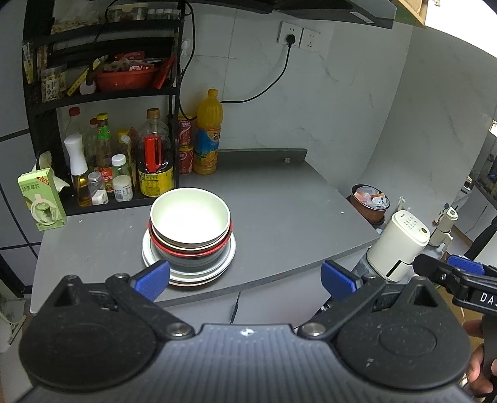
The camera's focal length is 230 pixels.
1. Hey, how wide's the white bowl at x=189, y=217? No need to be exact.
around 6 inches
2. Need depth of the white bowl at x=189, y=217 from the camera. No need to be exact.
around 19 inches
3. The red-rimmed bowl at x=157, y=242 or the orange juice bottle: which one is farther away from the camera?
the orange juice bottle
